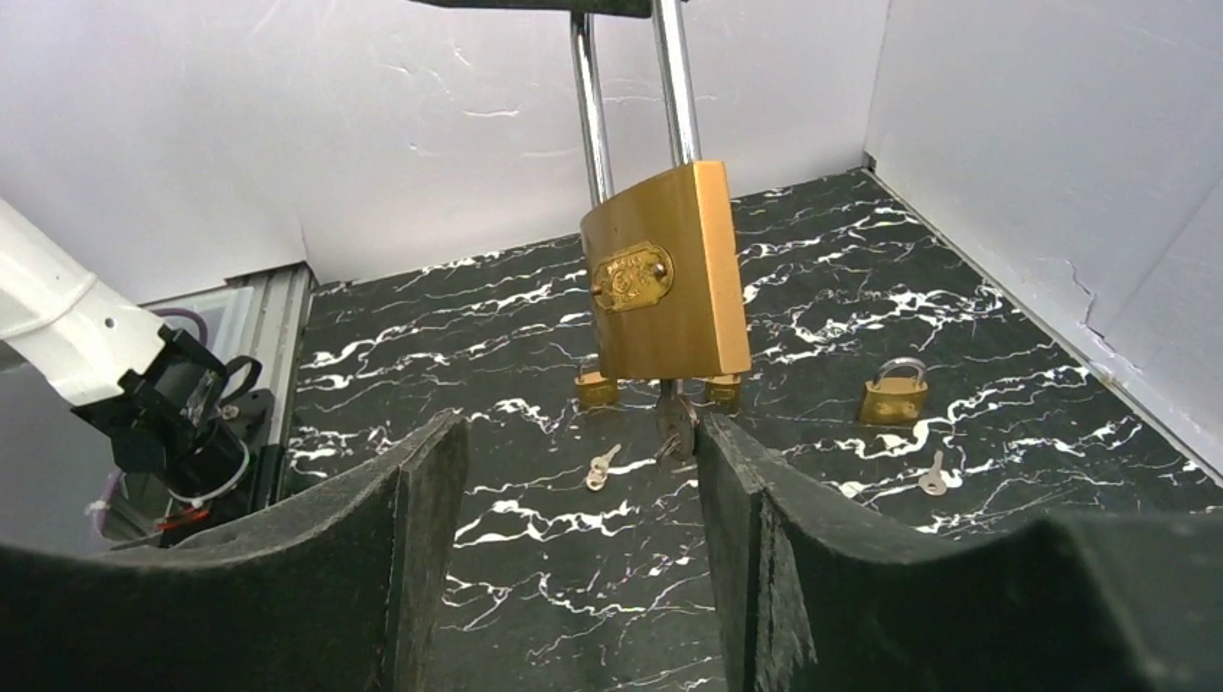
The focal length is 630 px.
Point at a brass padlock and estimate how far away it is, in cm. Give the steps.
Position in the image: (893, 400)
Edges: (866, 391), (928, 391)
Size in pixels = 928 − 866 = 62 px
Real size ≈ 4.8 cm
Depth = focal length × real size ÷ size in pixels = 630 × 4.8 ÷ 62 = 48.8 cm
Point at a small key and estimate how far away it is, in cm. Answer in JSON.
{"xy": [932, 483], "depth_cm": 48.1}
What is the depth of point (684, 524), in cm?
47.6
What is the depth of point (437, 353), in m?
0.636
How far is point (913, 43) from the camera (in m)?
0.704
